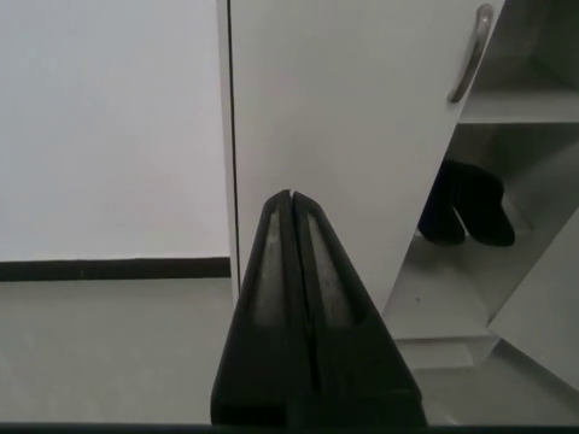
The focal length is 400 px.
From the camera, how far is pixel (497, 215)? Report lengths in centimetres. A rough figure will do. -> 64
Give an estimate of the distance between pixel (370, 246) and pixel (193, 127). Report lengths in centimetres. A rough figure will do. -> 35
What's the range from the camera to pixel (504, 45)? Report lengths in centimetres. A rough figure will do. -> 63
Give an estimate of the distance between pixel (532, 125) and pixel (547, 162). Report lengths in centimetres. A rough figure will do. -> 6
